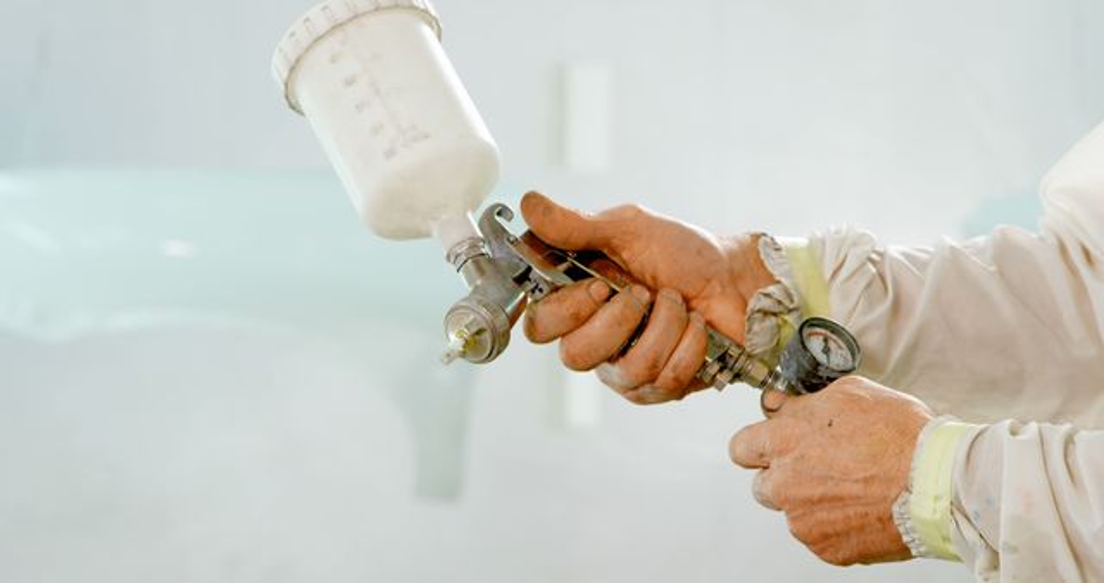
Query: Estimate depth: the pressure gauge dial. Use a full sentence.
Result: The pressure gauge dial is at a depth of 0.894 m.
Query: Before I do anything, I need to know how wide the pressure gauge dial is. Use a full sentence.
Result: The breadth of the pressure gauge dial is about 0.043 m.
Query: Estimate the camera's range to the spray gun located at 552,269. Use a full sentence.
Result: The spray gun located at 552,269 lies at roughly 0.950 m from the camera.
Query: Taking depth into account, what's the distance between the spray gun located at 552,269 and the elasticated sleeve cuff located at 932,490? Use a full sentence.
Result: Taking depth into account, the spray gun located at 552,269 and the elasticated sleeve cuff located at 932,490 are 0.252 m apart.
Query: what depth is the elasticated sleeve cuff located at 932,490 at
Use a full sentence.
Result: The camera sees the elasticated sleeve cuff located at 932,490 at a depth of 0.839 m.
